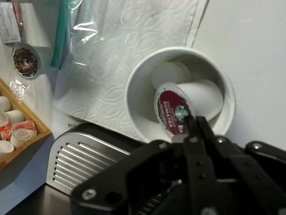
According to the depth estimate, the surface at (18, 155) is 34.5 cm from the camera.
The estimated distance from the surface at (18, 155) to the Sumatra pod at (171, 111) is 27.9 cm.
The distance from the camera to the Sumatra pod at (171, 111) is 17.8 cm.
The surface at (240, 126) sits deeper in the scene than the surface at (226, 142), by 15.8 cm.
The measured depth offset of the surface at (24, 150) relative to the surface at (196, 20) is 9.0 cm.
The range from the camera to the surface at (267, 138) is 27.3 cm.
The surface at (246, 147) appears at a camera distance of 12.0 cm.
